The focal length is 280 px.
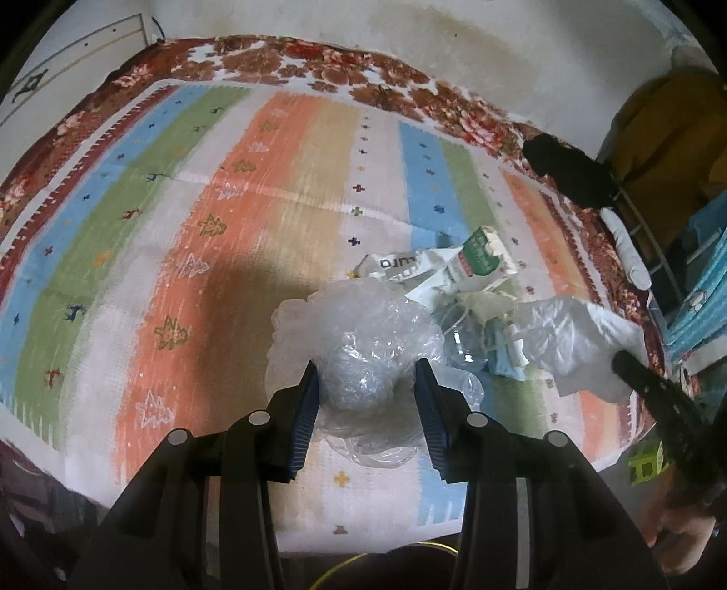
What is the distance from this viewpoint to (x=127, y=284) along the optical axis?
0.768 feet

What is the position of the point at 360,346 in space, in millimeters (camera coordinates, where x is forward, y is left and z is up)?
(116, 3, -20)

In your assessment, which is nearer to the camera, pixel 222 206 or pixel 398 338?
pixel 398 338

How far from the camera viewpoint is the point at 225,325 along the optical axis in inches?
10.21

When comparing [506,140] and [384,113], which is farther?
[506,140]

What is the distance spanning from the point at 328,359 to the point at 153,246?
30.9 cm

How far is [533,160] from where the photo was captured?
825 mm

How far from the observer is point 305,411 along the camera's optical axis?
3.39 inches

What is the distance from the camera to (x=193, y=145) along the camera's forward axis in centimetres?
36.9

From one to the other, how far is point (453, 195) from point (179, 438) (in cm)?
56.1

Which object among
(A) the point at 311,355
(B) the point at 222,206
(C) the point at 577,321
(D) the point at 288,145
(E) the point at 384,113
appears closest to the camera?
(A) the point at 311,355

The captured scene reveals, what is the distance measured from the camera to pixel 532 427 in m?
0.315

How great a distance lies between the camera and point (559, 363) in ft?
0.581

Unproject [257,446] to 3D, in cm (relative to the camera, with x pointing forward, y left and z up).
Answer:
(6.5, 3.1, -4.1)

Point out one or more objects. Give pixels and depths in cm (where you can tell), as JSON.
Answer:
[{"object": "crumpled clear plastic bag", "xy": [363, 358]}, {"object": "green stool", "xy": [644, 467]}, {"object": "white bag", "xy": [572, 336], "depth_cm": 16.5}]

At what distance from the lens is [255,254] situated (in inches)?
12.28

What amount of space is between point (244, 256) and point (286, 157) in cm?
22.0

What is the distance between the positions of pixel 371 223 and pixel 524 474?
378 millimetres
